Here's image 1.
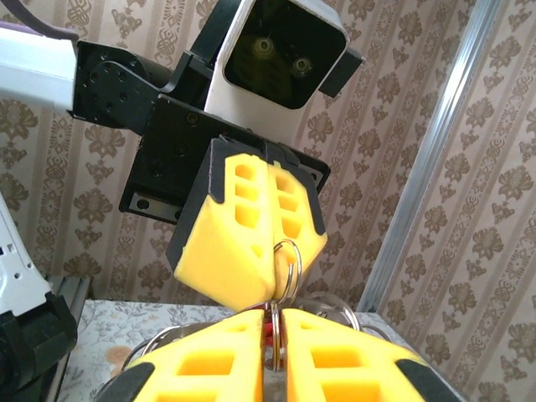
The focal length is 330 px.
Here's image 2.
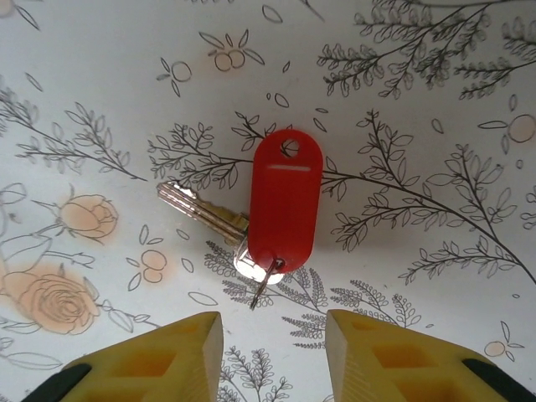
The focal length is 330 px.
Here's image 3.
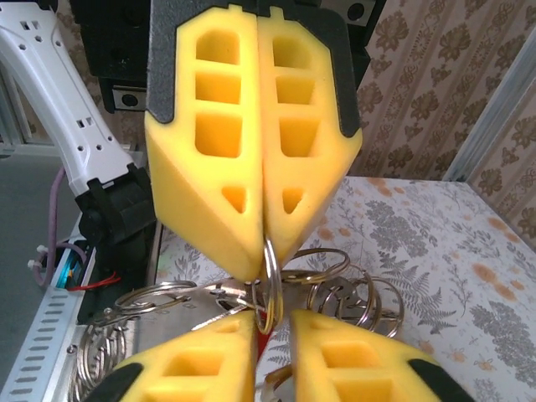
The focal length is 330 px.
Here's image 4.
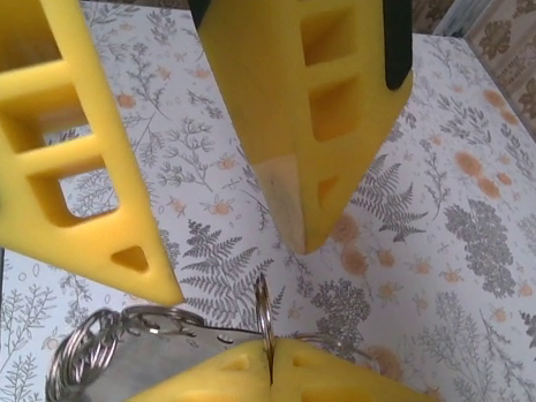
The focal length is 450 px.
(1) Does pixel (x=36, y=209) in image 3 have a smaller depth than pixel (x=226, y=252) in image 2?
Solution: nope
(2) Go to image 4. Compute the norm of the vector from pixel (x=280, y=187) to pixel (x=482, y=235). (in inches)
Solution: about 20.4 inches
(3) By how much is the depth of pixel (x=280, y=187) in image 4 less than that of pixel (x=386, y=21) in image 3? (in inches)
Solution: 20.4 inches
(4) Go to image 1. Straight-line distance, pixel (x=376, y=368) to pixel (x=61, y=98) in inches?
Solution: about 10.9 inches
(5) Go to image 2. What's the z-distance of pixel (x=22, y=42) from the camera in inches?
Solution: about 3.6 inches
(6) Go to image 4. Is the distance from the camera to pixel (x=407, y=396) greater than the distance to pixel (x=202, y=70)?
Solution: nope
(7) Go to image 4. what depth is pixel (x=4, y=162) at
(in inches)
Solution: about 2.4 inches
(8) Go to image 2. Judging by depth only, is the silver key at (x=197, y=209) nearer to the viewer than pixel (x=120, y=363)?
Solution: nope
